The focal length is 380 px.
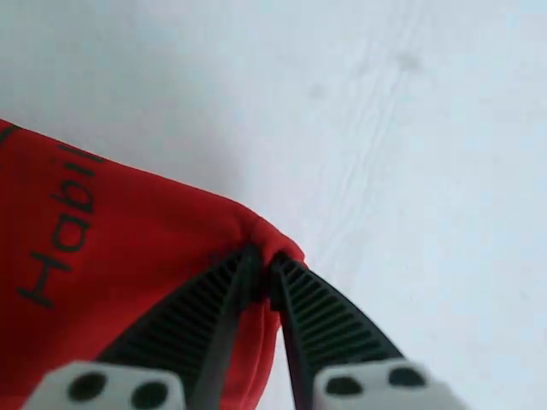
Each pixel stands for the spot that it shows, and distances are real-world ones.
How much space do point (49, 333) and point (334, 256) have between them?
0.394 feet

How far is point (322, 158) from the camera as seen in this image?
17.8cm

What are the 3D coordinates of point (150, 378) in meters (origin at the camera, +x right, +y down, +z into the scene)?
(-0.024, 0.032, 0.071)

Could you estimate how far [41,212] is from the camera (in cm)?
13.4

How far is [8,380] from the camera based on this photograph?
0.136 metres

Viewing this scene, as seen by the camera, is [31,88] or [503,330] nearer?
[31,88]

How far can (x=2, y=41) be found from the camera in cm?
15.7

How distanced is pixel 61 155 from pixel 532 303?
22.8cm

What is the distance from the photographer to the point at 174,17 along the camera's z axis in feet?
0.534

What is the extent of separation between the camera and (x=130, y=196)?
13.6 centimetres

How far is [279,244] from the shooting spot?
13.6cm

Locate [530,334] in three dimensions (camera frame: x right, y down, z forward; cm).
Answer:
(13.1, 6.8, 20.3)

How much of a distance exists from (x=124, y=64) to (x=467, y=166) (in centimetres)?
16.2

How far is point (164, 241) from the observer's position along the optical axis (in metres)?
0.137

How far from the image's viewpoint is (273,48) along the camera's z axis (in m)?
0.169

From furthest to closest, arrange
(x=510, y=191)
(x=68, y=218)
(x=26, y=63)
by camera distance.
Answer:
(x=510, y=191) > (x=26, y=63) > (x=68, y=218)

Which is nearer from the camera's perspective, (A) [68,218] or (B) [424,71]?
(A) [68,218]

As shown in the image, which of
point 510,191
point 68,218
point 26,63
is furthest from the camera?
point 510,191

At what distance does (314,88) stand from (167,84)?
2.54 inches

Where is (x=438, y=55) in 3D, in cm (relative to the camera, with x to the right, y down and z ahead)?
(7.1, -6.8, 17.6)

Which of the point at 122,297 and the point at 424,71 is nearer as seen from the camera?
the point at 122,297

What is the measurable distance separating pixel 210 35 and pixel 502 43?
0.133 m

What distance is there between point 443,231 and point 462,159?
0.036 m
